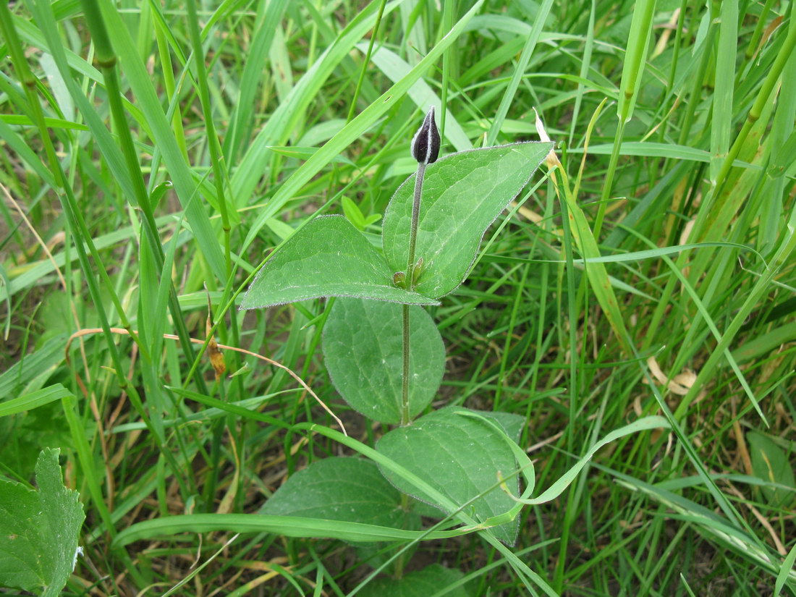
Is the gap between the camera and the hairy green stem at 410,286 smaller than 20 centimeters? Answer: No
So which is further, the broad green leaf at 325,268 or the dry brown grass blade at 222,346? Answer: The dry brown grass blade
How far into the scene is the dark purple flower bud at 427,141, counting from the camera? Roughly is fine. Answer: 26 centimeters
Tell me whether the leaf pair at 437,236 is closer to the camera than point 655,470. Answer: Yes
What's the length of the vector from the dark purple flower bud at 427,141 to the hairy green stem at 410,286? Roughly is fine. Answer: 5 centimeters
